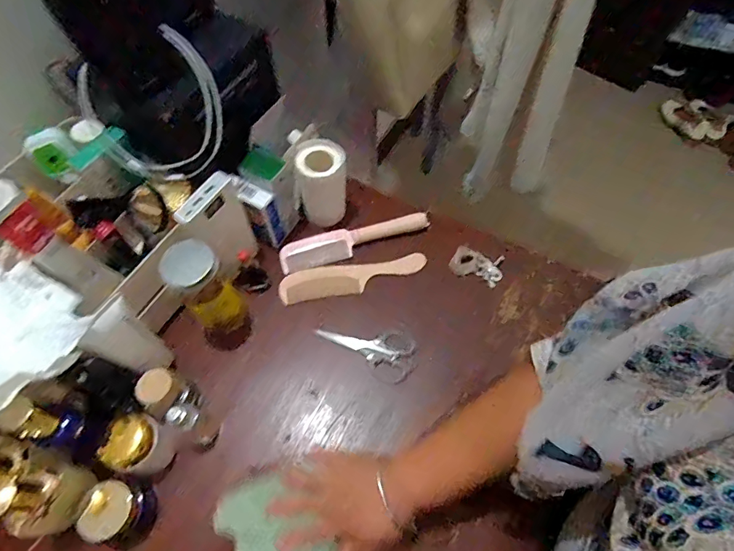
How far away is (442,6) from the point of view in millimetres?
666

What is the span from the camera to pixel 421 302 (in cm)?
61.8

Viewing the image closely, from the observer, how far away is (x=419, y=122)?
2.985 feet

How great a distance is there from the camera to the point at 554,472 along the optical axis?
1.038ft

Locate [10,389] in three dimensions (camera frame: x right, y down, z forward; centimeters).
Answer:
(-30.2, 9.7, 37.3)

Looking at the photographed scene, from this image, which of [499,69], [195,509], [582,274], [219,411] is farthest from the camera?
[499,69]

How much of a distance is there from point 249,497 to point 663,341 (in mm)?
425

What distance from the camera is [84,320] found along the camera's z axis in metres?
0.418

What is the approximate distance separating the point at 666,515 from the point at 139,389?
0.483 m

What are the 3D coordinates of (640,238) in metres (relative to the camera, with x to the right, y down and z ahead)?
(0.534, -0.073, 0.858)

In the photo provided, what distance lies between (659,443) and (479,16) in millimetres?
634

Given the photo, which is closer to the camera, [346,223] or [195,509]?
[195,509]

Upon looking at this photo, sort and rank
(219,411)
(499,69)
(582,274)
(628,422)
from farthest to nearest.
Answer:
(499,69) > (582,274) > (219,411) > (628,422)

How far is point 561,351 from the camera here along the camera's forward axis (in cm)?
32.6

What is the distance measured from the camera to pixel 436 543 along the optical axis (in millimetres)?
474

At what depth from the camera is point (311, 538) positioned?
0.449 meters

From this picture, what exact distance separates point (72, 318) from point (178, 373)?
0.162 m

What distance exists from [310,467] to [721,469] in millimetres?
373

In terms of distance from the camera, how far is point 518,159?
2.795 ft

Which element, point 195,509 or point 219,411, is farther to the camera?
point 219,411

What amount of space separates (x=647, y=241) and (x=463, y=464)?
27.02 inches

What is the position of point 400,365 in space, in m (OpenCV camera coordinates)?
(0.043, 0.115, 0.562)

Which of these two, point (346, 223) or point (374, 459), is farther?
point (346, 223)
